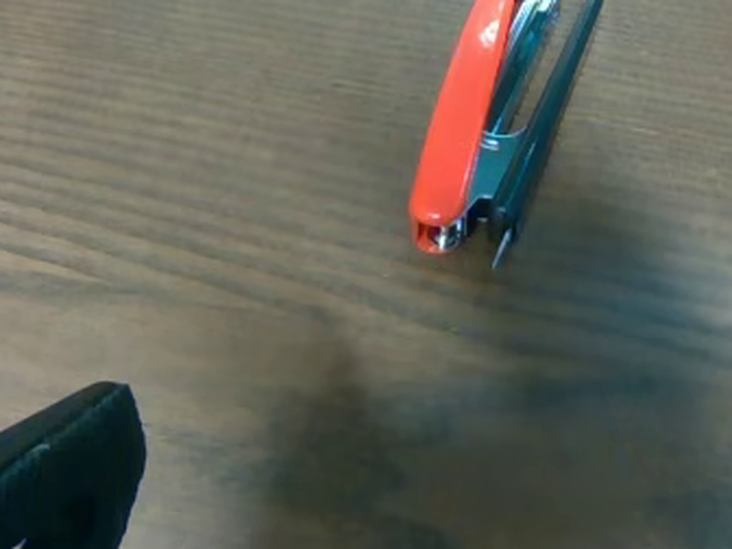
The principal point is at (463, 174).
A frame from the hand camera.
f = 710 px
If the gripper's fingertips are the origin and the axes are the camera's (x right, y down, z forward), what are the red stapler's coordinates in mm? (5, -35, 101)
